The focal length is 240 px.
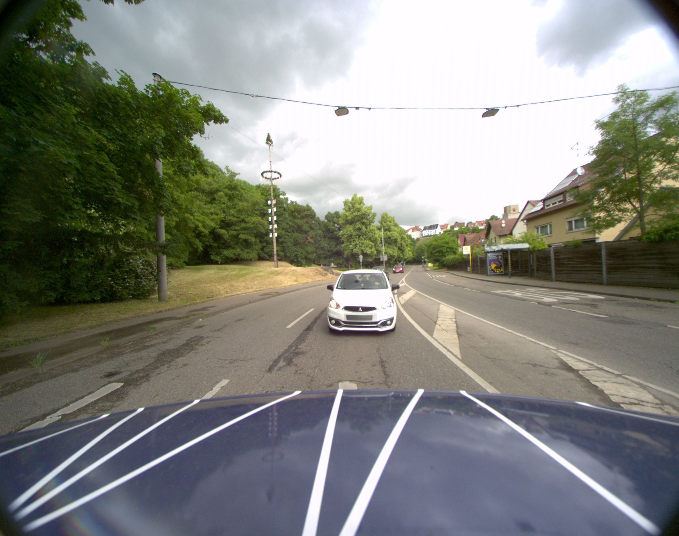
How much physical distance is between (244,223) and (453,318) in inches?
1456

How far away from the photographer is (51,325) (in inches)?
277

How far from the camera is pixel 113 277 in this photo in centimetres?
982

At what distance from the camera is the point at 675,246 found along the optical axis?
28.9ft

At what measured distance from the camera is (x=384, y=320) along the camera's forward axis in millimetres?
5148

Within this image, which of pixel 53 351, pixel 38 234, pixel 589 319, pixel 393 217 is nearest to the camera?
pixel 53 351

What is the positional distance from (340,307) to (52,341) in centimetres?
699

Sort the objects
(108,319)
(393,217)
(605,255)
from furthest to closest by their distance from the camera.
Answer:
(393,217)
(605,255)
(108,319)

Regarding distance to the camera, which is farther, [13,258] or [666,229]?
[666,229]

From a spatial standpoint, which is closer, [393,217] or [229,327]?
[229,327]

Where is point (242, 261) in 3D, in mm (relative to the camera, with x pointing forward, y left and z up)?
(42065, 17372, 1542)

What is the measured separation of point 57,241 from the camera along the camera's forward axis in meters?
6.33

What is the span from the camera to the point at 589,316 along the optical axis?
7.19 metres

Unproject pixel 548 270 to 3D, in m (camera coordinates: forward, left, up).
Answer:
(15.15, -13.21, -0.01)

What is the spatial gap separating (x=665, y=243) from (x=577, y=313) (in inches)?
216

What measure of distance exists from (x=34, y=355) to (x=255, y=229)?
41851mm

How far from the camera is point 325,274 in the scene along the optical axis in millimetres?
29397

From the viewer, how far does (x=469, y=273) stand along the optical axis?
29.0 meters

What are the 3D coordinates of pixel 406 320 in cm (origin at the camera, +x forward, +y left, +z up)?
(722, -200, -152)

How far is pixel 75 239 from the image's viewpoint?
6.58 metres

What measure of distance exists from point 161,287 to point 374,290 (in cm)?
911

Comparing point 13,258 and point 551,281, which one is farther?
point 551,281

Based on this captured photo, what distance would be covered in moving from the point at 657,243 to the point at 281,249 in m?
45.8
